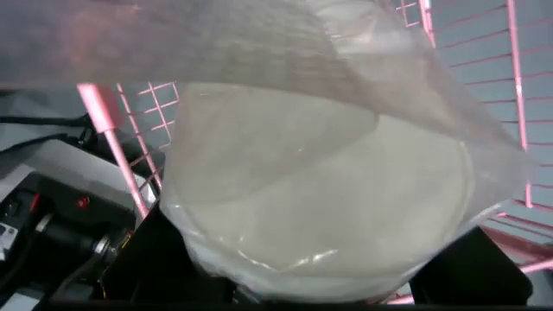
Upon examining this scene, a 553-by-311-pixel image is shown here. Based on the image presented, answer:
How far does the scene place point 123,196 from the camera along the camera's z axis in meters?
0.717

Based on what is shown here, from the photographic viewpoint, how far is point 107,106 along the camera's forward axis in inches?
8.88

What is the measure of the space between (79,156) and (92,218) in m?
0.160

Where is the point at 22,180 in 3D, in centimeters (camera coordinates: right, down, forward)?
(-61.5, 5.7, 68.1)

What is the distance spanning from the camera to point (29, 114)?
0.841m

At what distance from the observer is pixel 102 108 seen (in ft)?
0.729

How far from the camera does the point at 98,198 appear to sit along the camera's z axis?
2.331 ft

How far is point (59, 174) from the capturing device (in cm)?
68.7

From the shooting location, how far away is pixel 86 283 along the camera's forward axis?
85.9cm

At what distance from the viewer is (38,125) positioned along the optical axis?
84.6cm

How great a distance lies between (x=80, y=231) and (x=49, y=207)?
0.094m

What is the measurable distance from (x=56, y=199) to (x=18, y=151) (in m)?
0.140

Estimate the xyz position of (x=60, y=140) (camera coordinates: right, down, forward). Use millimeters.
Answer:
(-519, -40, 675)

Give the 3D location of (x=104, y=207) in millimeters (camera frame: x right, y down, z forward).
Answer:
(-438, 129, 715)

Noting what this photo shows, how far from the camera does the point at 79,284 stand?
33.20 inches
